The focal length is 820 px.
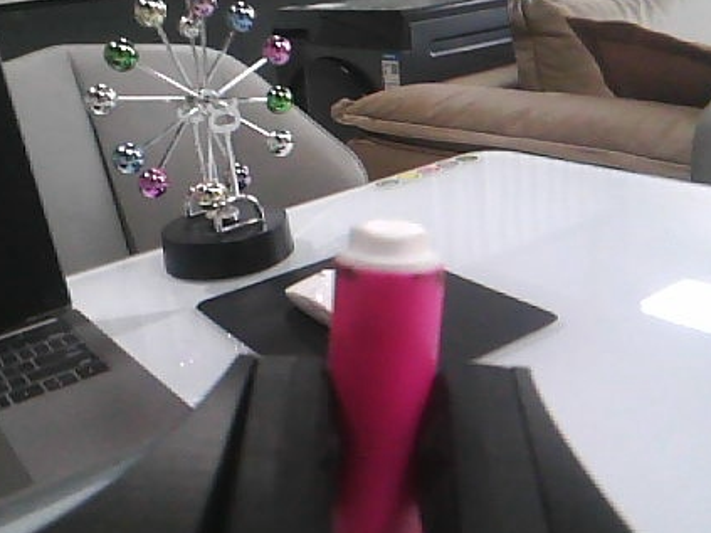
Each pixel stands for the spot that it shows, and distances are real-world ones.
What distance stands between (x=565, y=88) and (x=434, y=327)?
5.147 feet

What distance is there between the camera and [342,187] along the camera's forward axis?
864mm

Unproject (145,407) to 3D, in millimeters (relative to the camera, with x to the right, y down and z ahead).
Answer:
(-113, 76, 454)

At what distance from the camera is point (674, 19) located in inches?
70.36

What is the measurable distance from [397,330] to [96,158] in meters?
0.836

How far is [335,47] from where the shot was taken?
1988 mm

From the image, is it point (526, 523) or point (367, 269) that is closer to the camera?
point (526, 523)

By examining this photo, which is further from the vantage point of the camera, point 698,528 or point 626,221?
point 626,221

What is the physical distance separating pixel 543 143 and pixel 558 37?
35.2cm

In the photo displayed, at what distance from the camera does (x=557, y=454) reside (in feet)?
0.306

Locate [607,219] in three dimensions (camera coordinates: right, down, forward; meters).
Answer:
(0.210, -0.039, 0.678)

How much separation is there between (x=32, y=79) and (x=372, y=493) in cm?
84.2

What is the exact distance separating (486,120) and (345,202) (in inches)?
27.52

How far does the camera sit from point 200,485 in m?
0.083

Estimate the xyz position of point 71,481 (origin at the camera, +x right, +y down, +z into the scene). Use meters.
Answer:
(-0.135, 0.102, 0.404)

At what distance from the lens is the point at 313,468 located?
91 millimetres

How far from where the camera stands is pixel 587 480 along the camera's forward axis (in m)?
0.089

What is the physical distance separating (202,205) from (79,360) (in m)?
0.184

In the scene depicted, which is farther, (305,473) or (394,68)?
(394,68)

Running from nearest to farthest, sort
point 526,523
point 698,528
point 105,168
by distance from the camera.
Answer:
point 526,523 → point 698,528 → point 105,168

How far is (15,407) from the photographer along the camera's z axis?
0.469m

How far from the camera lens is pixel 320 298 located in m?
0.531

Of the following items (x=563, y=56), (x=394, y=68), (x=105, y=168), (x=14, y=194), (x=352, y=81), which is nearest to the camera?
(x=14, y=194)
